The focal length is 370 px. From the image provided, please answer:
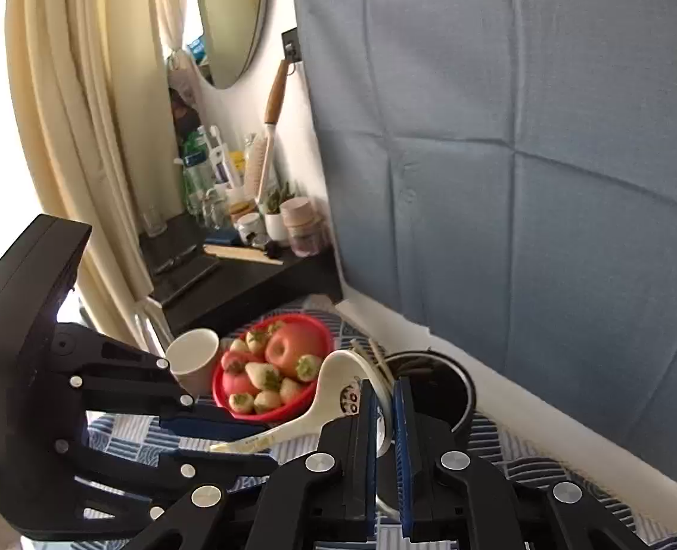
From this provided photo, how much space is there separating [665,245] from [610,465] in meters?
0.28

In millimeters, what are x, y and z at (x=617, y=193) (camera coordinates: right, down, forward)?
(227, -72, 234)

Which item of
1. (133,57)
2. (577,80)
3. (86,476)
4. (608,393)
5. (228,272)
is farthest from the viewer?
(133,57)

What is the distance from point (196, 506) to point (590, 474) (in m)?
0.45

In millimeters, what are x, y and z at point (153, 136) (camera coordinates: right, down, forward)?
(-578, -432, 974)

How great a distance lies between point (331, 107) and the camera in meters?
0.52

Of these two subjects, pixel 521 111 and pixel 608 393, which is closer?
pixel 521 111

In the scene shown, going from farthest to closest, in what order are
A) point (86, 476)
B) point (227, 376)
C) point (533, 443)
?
point (227, 376)
point (533, 443)
point (86, 476)

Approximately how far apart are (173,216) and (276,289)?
646 millimetres

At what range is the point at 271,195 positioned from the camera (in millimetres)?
737

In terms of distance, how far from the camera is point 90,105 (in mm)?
769

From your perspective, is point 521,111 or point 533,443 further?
point 533,443

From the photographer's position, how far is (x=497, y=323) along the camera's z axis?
0.43 m

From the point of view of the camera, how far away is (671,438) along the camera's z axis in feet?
0.78

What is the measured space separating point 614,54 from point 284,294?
0.63m

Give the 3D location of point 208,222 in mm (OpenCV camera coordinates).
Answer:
(-335, -137, 900)

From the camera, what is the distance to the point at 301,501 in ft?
0.21

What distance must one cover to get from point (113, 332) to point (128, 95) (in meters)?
0.76

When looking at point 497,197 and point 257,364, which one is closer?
point 497,197

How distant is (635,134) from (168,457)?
1.213ft

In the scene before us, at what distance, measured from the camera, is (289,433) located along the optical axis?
155 millimetres

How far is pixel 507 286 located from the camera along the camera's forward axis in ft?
1.27

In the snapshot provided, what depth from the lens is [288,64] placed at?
55.0 cm
